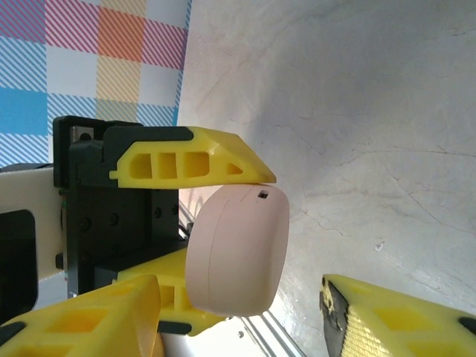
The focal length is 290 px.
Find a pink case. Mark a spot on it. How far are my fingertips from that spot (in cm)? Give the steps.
Where the fingertips would meet: at (239, 289), depth ≈ 9.3 cm
Pink case: at (240, 232), depth ≈ 9.6 cm
Ahead = object depth - fingertip depth = 9.6 - 9.3 = 0.3 cm
Right of the fingertips ≈ 0.1 cm
Down from the fingertips ≈ -1.8 cm
Total distance = √(ahead² + right² + down²) = √(0.3² + 0.1² + (-1.8)²) = 1.8 cm
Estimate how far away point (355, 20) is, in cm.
26.5
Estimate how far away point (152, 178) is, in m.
0.120
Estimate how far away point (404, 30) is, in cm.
22.8
